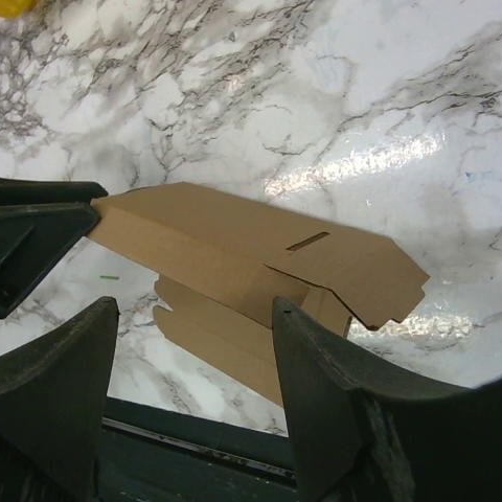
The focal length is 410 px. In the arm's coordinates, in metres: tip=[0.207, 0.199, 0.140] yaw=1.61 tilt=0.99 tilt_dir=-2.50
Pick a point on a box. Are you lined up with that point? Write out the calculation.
Box: at (226, 253)
Going straight down, the gripper lands at: (249, 291)
Offset right in the picture ≈ -0.014 m
Offset up in the picture ≈ 0.016 m
Picture right, in the arm's axes = (cos(yaw), sin(yaw)) = (cos(1.61), sin(1.61)) = (-0.039, 0.999)
Picture up, in the arm's axes = (-sin(yaw), cos(yaw)) = (-0.999, -0.039)
Move = offset right × picture right + offset up × picture up = -0.014 × (-0.039, 0.999) + 0.016 × (-0.999, -0.039) = (-0.015, -0.015) m
Goal = tip + move = (0.207, 0.199) + (-0.015, -0.015) = (0.192, 0.184) m
Length of the move = √((-0.015)² + (-0.015)²) = 0.021 m
Lined up (within 0.02 m)? 0.021 ≥ 0.02, so no
